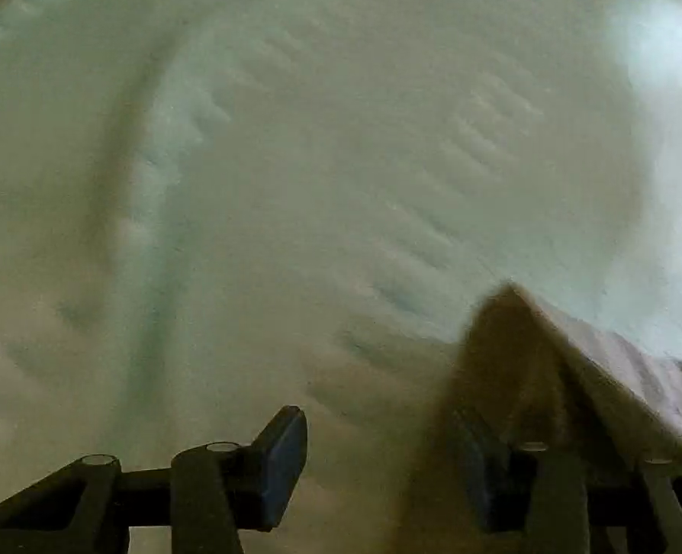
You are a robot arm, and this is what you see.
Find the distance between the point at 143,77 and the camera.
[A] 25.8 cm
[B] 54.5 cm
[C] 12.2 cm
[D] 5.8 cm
[A]
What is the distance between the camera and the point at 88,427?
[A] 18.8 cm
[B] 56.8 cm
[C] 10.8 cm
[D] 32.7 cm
[A]
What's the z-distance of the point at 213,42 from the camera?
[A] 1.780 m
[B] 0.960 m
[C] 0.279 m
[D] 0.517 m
[C]
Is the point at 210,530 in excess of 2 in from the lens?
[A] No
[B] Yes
[B]
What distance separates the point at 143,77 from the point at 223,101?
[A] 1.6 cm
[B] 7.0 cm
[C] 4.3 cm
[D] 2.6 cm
[C]
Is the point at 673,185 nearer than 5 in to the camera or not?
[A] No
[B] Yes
[A]
